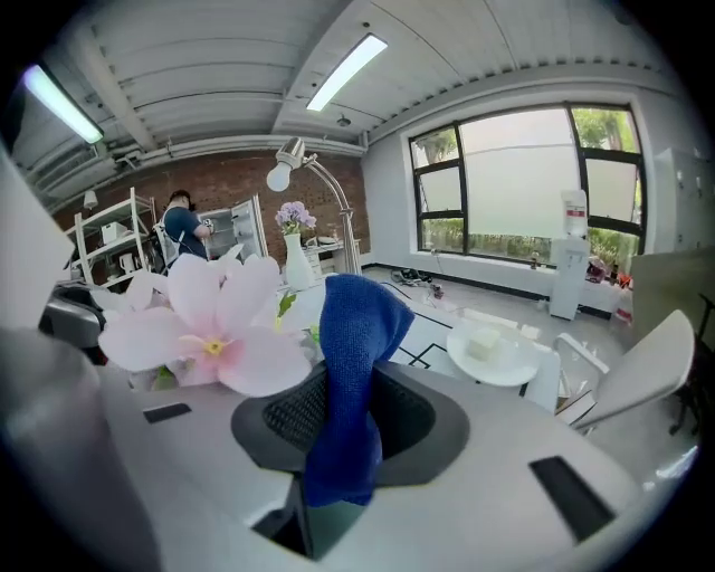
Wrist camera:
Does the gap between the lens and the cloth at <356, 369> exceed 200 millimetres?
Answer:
no
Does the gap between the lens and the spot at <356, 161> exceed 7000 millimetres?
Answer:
no
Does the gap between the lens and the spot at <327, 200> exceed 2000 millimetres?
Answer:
yes
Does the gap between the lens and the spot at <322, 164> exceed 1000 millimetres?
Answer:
yes
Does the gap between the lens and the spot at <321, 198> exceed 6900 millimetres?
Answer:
no
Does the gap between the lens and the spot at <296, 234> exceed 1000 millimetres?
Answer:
no
